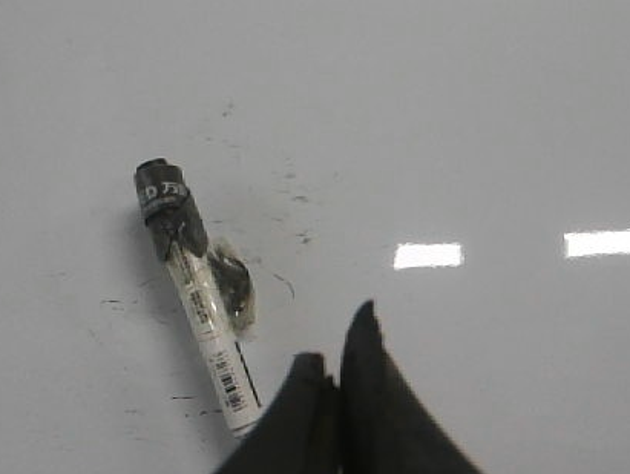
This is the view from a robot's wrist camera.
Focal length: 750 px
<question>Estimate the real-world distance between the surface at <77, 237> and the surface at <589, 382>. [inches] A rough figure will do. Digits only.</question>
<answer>9</answer>
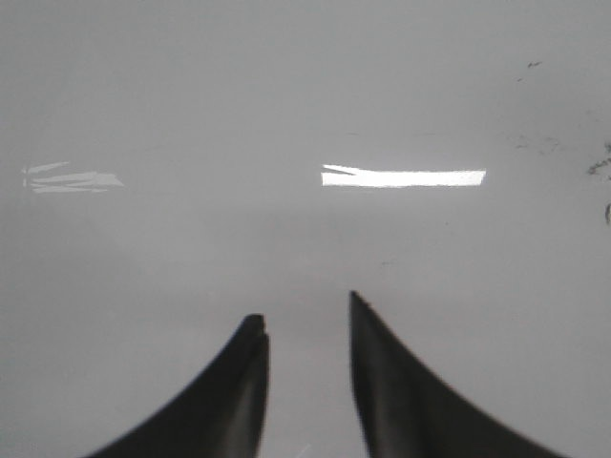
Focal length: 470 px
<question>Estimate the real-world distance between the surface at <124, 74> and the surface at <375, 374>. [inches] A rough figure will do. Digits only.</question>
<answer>15</answer>
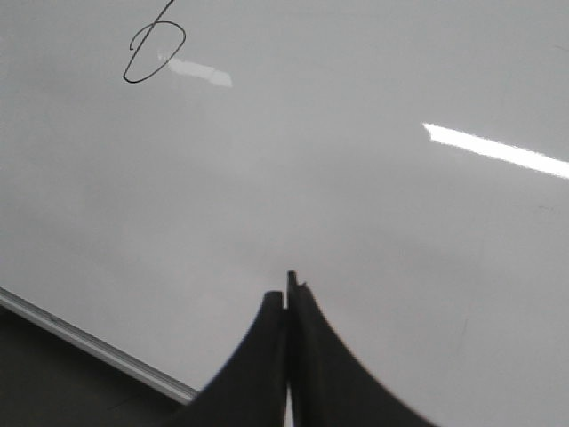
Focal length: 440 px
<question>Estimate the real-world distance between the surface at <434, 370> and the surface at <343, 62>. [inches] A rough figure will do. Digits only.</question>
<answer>9</answer>
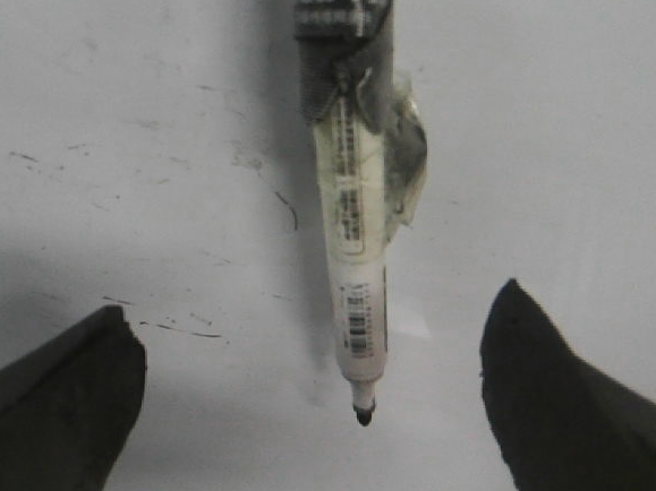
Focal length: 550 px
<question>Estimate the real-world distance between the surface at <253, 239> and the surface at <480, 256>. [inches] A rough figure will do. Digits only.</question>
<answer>3</answer>
